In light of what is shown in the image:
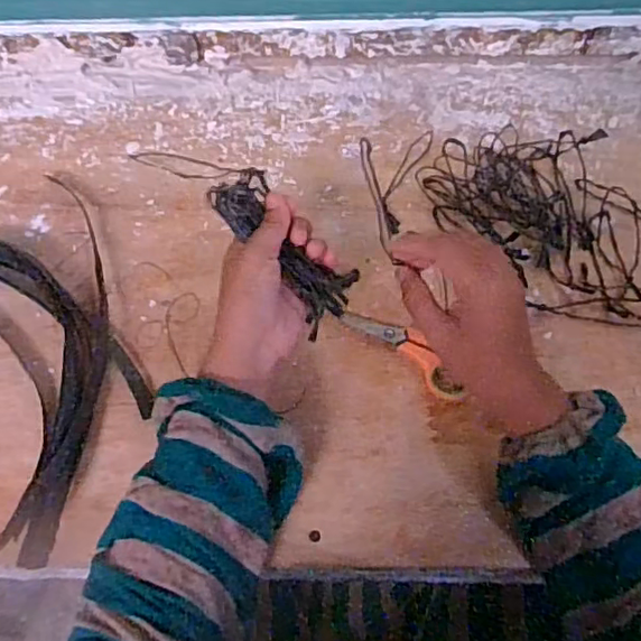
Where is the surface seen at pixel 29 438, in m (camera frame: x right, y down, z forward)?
(-0.210, 0.085, 0.472)

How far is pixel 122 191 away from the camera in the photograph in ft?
1.94

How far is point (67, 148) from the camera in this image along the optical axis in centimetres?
61.8

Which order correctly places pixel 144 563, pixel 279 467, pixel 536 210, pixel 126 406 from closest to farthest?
pixel 144 563 → pixel 279 467 → pixel 126 406 → pixel 536 210

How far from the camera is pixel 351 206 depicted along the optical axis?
57.5 centimetres

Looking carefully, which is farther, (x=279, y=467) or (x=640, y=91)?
(x=640, y=91)

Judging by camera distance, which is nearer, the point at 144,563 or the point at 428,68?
the point at 144,563

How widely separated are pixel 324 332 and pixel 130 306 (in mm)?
160

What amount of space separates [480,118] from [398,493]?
14.48 inches

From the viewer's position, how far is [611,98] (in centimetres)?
63.3

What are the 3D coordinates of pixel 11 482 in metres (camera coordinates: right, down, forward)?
(-0.216, 0.113, 0.458)

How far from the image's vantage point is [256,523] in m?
0.42

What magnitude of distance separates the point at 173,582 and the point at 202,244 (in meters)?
0.28

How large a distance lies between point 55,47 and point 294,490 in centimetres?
50.6

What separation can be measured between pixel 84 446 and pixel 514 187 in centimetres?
41.0

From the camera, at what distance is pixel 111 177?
600 mm

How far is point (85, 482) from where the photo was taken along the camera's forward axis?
0.46 meters

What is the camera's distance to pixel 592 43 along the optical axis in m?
0.64

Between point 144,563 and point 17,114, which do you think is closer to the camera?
point 144,563

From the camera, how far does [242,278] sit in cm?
43.9

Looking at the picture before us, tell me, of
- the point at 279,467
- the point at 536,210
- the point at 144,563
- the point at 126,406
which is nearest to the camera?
the point at 144,563

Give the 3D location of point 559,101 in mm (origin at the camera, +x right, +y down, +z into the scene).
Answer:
(231, -212, 633)

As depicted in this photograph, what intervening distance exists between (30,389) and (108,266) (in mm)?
120
